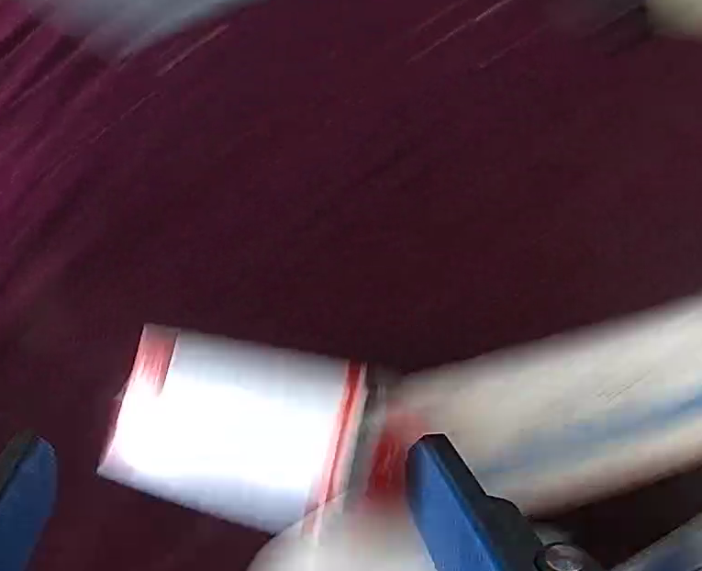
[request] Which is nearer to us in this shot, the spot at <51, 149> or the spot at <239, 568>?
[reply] The spot at <239, 568>.
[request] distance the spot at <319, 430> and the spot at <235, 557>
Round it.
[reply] Approx. 5 centimeters.
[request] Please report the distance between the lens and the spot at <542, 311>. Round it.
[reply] Approx. 15 centimeters.
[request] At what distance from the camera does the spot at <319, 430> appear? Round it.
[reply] Approx. 16 centimeters.
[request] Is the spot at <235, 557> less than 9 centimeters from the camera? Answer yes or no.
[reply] No.
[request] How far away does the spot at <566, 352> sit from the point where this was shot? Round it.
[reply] Approx. 14 centimeters.
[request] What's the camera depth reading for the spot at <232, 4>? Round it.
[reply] Approx. 25 centimeters.
